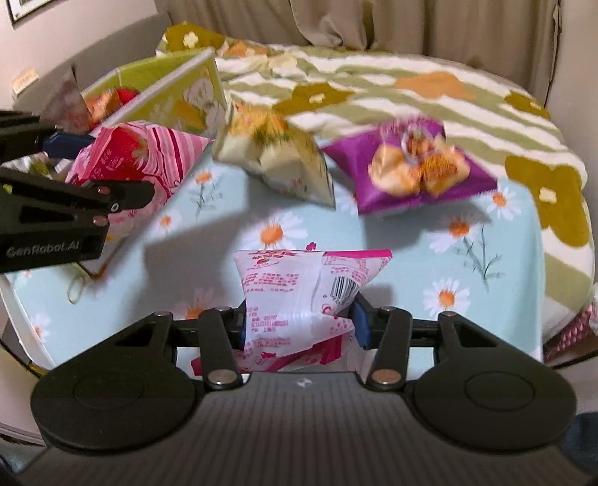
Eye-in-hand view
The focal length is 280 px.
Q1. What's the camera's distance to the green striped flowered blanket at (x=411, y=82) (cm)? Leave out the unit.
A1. 75.9

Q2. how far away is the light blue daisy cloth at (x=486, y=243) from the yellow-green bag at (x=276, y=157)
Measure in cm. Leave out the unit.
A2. 20.2

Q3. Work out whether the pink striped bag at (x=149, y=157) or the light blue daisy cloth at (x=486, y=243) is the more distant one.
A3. light blue daisy cloth

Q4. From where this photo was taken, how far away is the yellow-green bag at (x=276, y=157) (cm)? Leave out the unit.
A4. 22.7

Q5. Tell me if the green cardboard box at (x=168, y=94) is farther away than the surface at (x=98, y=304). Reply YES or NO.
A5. YES

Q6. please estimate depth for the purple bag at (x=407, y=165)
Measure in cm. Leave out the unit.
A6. 19.8

